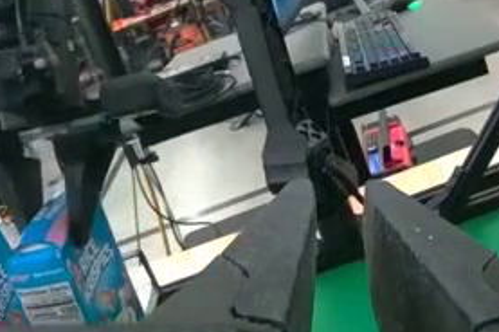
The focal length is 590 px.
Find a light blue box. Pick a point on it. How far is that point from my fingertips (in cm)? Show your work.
Where the fingertips would meet: at (340, 205), depth ≈ 11.0 cm
Light blue box: at (71, 280), depth ≈ 36.7 cm
Ahead = object depth - fingertip depth = 36.7 - 11.0 = 25.7 cm
Right of the fingertips ≈ -14.6 cm
Down from the fingertips ≈ 9.3 cm
Distance = √(ahead² + right² + down²) = √(25.7² + (-14.6)² + 9.3²) = 31.0 cm
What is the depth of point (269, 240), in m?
0.079
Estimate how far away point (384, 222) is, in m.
0.088
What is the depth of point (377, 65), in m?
1.069
